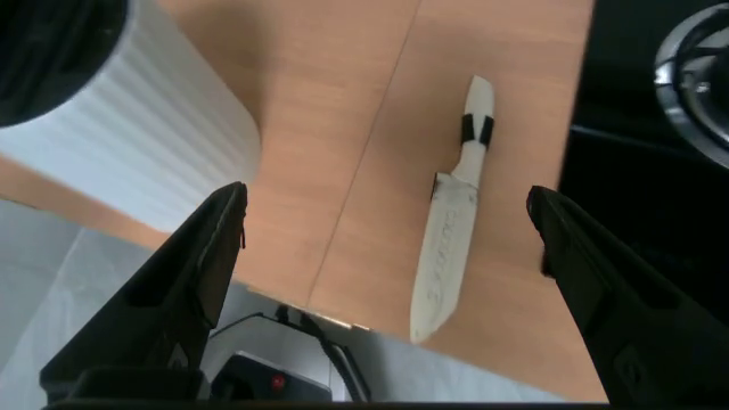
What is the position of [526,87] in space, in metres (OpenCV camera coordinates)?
(0.179, -0.130, 0.402)

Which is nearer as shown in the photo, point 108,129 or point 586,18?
point 108,129

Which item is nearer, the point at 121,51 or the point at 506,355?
the point at 121,51

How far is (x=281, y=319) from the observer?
3.693 ft

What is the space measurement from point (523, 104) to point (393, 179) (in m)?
0.163

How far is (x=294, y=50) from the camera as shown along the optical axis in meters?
0.462

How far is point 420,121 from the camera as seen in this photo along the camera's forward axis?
1.324 feet

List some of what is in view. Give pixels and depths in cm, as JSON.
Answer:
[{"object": "black hob", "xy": [649, 136], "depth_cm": 36.4}, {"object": "knife", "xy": [450, 246], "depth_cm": 34.1}]

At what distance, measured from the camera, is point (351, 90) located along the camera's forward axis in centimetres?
43.0

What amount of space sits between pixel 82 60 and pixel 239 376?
1.025 meters

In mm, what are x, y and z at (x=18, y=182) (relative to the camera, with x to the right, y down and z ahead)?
(-420, -28, 447)

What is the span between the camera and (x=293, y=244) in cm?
37.5

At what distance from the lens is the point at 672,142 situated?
0.358 meters

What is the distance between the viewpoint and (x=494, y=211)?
36.0 cm

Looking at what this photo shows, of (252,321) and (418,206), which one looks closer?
(418,206)

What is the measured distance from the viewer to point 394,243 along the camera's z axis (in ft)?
1.188

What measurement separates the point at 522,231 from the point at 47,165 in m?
0.378

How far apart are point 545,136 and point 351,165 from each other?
0.203m
